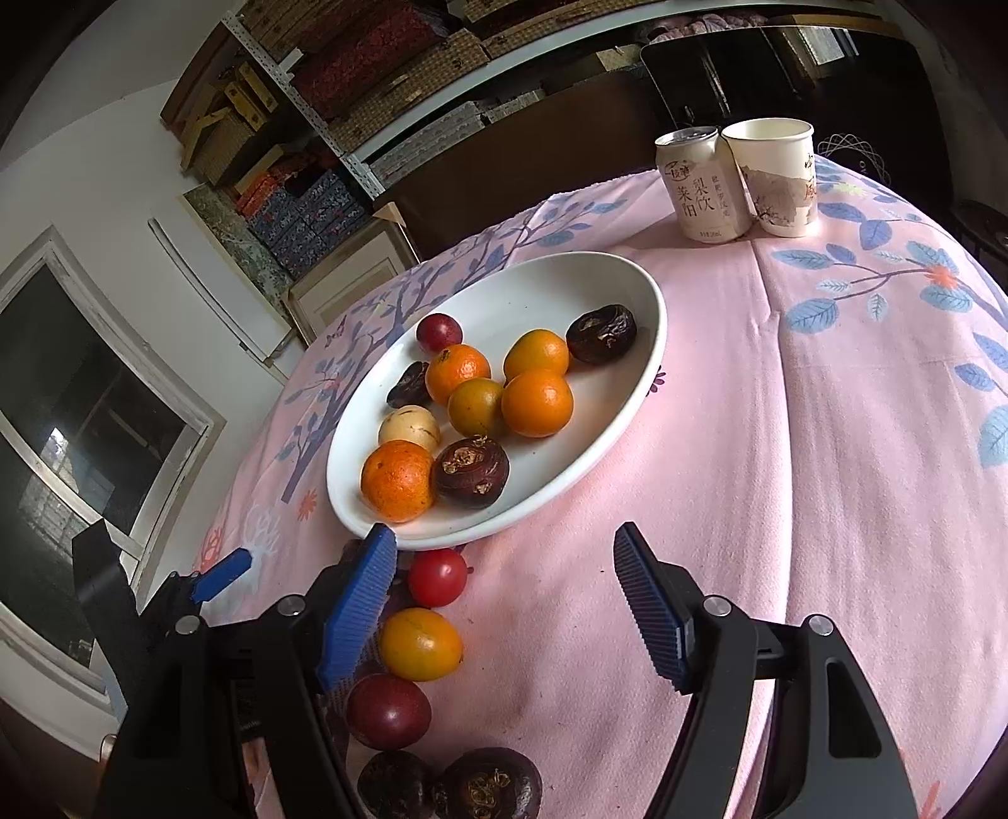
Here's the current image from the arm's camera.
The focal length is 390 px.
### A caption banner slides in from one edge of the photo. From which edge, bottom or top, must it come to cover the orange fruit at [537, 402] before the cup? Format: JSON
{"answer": "bottom"}

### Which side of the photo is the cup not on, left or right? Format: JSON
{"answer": "left"}

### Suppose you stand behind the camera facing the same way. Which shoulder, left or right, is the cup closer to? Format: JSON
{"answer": "right"}

